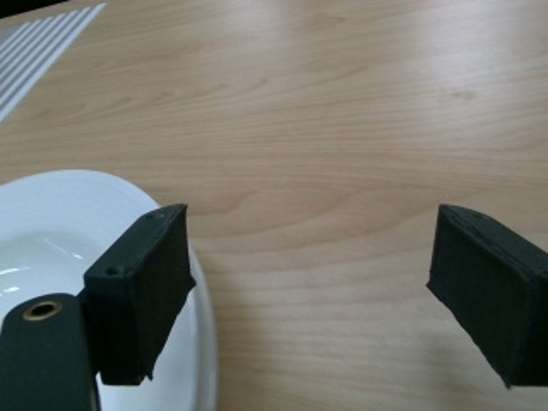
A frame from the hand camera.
Query: Distance of the point at (x=490, y=233) relative to the point at (x=96, y=53)?
A. 7.3 inches
B. 35.0 inches
C. 3.3 inches
D. 16.0 inches
Result: D
Query: What is the depth separation between the point at (x=490, y=233) and the point at (x=136, y=26), the farther of the two?
A. 12.1 inches
B. 26.1 inches
Result: A
Query: How far away from the viewer does the point at (x=101, y=96) sit?
A. 5.8 inches
B. 12.5 inches
C. 2.7 inches
D. 26.9 inches
Result: B
Query: What's the as-the-crow-flies distance from the point at (x=101, y=96) to the point at (x=136, y=26)?
A. 1.0 inches
B. 4.6 inches
C. 0.5 inches
D. 2.2 inches
Result: B
